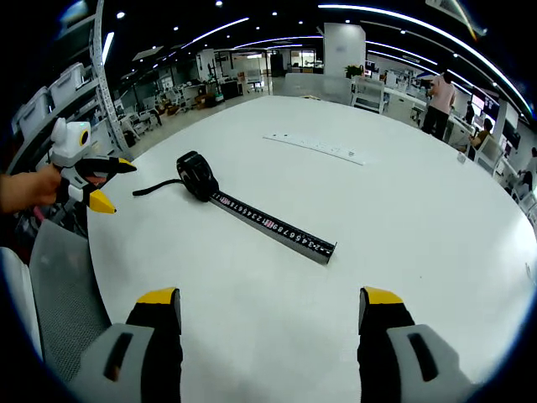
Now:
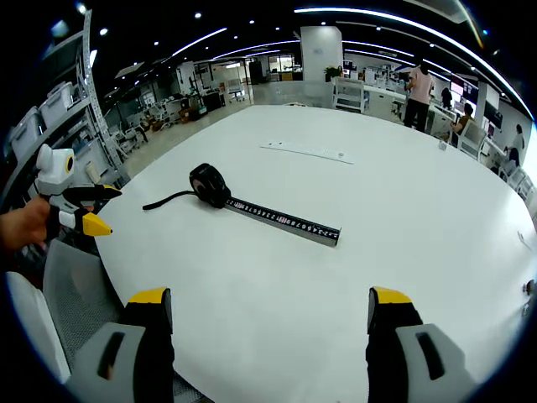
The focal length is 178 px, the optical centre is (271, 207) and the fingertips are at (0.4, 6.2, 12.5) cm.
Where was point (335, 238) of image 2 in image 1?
[328, 255]
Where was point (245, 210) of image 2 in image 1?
[230, 207]
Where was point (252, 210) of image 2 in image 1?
[238, 208]
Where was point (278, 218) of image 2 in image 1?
[264, 221]
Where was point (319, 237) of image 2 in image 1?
[309, 250]
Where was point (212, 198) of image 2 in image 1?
[197, 190]
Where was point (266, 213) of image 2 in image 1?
[252, 213]
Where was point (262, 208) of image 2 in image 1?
[248, 207]
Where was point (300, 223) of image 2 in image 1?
[288, 231]
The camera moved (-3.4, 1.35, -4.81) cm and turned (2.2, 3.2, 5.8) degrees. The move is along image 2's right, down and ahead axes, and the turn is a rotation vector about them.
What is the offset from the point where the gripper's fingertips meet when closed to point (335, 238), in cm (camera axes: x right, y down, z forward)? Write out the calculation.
Match in image 1: (328, 255)
Lens distortion: small
With the camera's turn undone = (328, 255) rotated by (-2.2, -3.2, -5.8) degrees = (323, 256)
Disparity in y = 256 - 238 = 18 px
Pixels from centre = 256 - 207 = 49 px
Depth = (focal length * move down - pixels from centre * move ahead) / disparity = (178 * 1.35 - 49 * (-4.81)) / 18 = (240.3 - (-235.69)) / 18 = 475.99 / 18 = 26.4 cm
Right of the camera ≈ 10.1 cm
Down from the camera ≈ 5.0 cm
Offset = (right, down, depth) - fingertips = (10.1, 5.0, 26.4) - (0.4, 6.2, 12.5) = (9.7, -1.2, 13.9) cm
Would the fingertips close on that exact spot? no
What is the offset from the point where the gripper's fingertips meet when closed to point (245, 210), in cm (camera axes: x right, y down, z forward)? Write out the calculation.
Match in image 1: (230, 207)
Lens distortion: small
With the camera's turn undone = (230, 207) rotated by (-2.2, -3.2, -5.8) degrees = (220, 219)
Disparity in x = 220 - 245 = -25 px
Pixels from centre = 220 - 271 = -51 px
Depth = (focal length * move right - pixels from centre * move ahead) / disparity = (178 * (-3.4) - (-51) * (-4.81)) / (-25) = (-605.2 - 245.31) / (-25) = -850.51 / (-25) = 34.0 cm
Right of the camera = (x - centre x) * depth / focal length = (245 - 271) * 34.0 / 178 = -5.0 cm
Down from the camera = (y - centre y) * depth / focal length = (210 - 207) * 34.0 / 178 = 0.6 cm
Offset = (right, down, depth) - fingertips = (-5.0, 0.6, 34.0) - (0.4, 6.2, 12.5) = (-5.4, -5.6, 21.5) cm
Would the fingertips close on that exact spot? no
